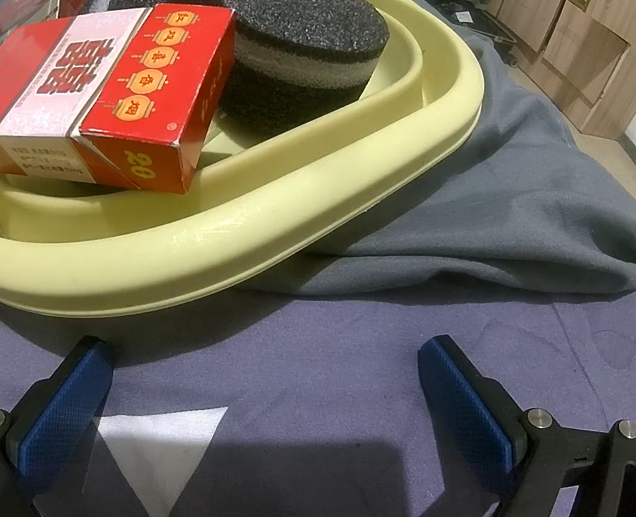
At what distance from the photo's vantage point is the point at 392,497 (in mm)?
94

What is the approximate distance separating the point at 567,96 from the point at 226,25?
1.971 meters

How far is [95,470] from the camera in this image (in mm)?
82

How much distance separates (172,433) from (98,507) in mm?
33

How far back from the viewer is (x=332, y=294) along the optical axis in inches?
4.83

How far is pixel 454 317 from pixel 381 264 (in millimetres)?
34

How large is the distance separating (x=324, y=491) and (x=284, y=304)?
60 millimetres

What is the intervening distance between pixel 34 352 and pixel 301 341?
8.7cm

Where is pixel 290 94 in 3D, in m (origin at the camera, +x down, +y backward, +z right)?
(-0.054, -0.119, -0.008)

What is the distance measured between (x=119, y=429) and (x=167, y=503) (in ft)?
0.083

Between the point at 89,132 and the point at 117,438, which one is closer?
the point at 89,132

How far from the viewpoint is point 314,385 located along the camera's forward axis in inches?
4.43

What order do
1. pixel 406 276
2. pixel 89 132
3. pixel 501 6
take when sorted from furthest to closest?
pixel 501 6 > pixel 406 276 > pixel 89 132

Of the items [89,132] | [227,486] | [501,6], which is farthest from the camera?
[501,6]

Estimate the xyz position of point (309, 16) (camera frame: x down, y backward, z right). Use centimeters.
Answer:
(-8.0, -10.9, -0.1)

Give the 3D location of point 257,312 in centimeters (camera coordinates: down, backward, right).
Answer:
(1.7, -11.9, -1.9)

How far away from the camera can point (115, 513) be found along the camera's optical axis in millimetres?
77

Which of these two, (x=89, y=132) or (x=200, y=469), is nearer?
(x=89, y=132)

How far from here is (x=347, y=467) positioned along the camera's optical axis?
3.84 inches

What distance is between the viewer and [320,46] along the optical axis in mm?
103

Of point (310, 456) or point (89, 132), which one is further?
point (310, 456)

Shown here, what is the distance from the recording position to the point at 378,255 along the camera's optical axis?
123 millimetres

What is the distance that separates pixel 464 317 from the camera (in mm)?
129
